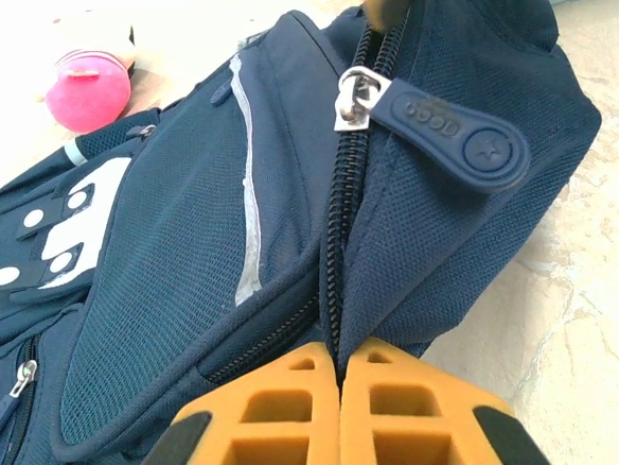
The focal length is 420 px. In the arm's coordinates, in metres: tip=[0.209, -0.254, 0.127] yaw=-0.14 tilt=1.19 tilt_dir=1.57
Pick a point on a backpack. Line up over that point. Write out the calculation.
Backpack: pixel (458, 165)
Spot straight below the gripper: (343, 364)
Gap right in the image: about 0.034 m
Gap up in the image: about 0.028 m
Image right, in the arm's axes = (cos(yaw), sin(yaw)) = (cos(-0.14), sin(-0.14)) = (0.990, -0.140)
Image up, in the arm's axes = (-sin(yaw), cos(yaw)) = (0.140, 0.990)
Move = gap right * image right + gap up * image up = 0.034 * (0.990, -0.140) + 0.028 * (0.140, 0.990) = (0.038, 0.023) m
Goal = tip + move = (0.209, -0.254) + (0.038, 0.023) = (0.247, -0.231) m
Distance to move = sqrt(0.038^2 + 0.023^2) = 0.044 m
Lined up to begin with (within 0.02 m)? 0.044 >= 0.02, so no
